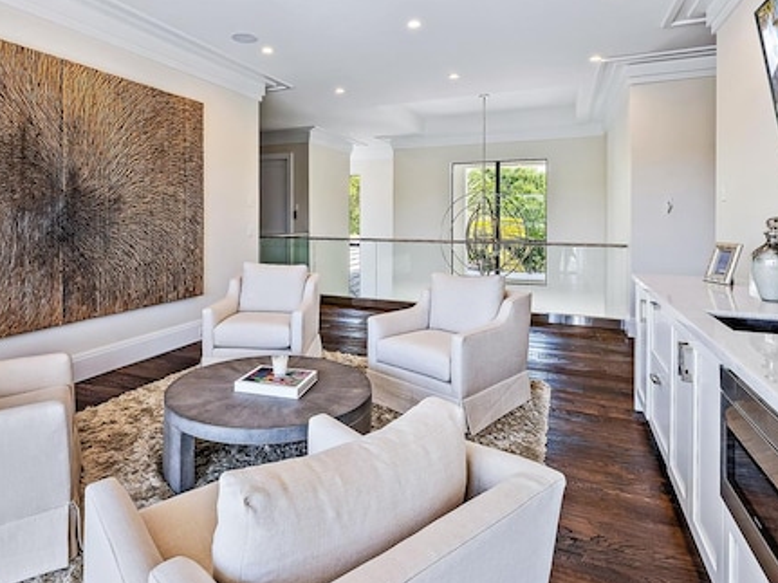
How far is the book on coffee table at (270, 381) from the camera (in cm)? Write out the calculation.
Endpoints: (236, 380), (312, 386)
True span ~ 36.0 cm
Apparent span = sqrt((312 - 236)**2 + (386 - 380)**2) = 76 px
Focal length ~ 500 px
Depth = focal length * true span / apparent span = 500 * 36.0 / 76 = 236.8 cm
